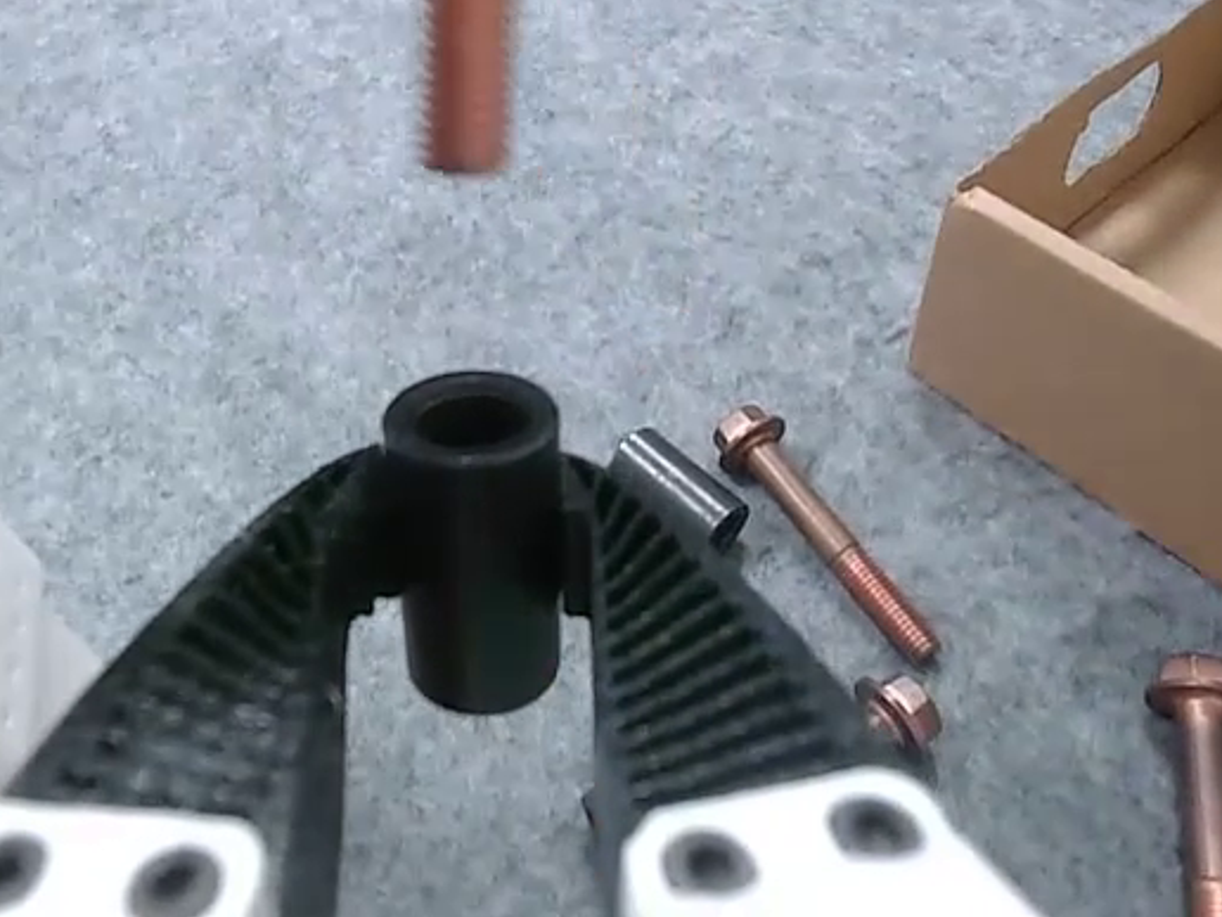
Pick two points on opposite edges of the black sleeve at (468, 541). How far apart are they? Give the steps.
Physical size ≈ 4.2 cm
Endpoints: (463, 373), (474, 714)
Size in pixels = √((474 − 463)² + (714 − 373)²) = 341 px
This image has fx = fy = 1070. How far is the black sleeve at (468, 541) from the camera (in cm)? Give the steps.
Depth = focal length × physical size / size in pixels = 1070 × 4.2 / 341 = 13.2 cm
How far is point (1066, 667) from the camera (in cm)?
23.7
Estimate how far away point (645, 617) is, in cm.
10.6
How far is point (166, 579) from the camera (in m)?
0.276
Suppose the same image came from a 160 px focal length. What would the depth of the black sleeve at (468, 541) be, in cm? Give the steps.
Depth = focal length × physical size / size in pixels = 160 × 4.2 / 341 = 2.0 cm
